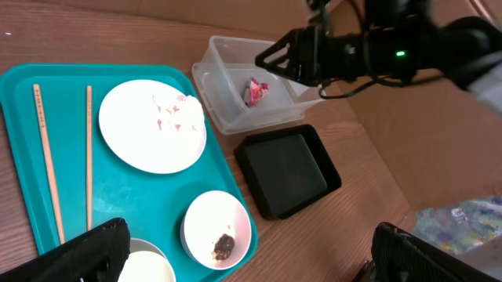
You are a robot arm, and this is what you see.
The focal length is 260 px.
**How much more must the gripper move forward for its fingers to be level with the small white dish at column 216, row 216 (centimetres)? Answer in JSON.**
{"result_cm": 27.2}

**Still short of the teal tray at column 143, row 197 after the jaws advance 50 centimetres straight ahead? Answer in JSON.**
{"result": false}

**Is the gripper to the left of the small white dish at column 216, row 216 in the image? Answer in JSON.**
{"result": false}

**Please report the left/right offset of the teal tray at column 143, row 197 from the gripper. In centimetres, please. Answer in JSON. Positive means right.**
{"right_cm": -17.0}

